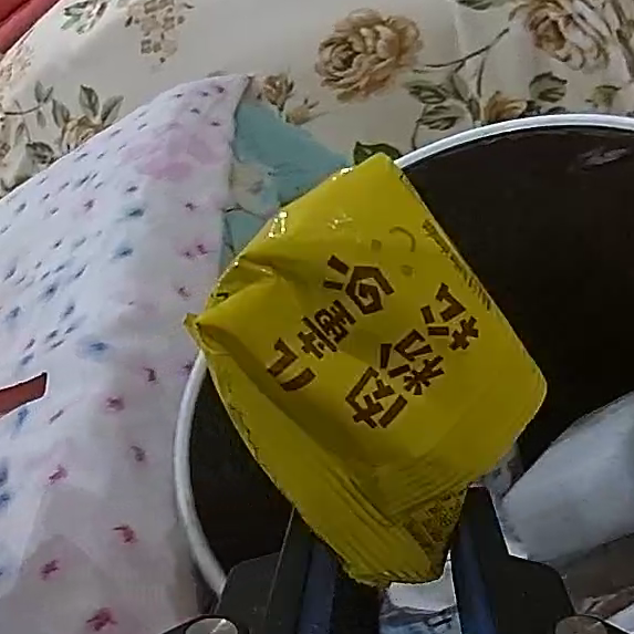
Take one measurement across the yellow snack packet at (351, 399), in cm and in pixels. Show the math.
True size: about 4.0 cm
Edge pixels: (259, 465), (492, 300)
Apparent size = sqrt((492 - 259)^2 + (465 - 300)^2) = 286 px
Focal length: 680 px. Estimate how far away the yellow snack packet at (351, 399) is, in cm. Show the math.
Distance from the camera = focal length * true size / apparent size = 680 * 4.0 / 286 = 9.5 cm
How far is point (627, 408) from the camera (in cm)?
23.7
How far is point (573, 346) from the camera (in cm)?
29.2
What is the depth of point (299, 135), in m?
0.499
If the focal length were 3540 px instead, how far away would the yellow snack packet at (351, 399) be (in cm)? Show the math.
Distance from the camera = focal length * true size / apparent size = 3540 * 4.0 / 286 = 49.5 cm
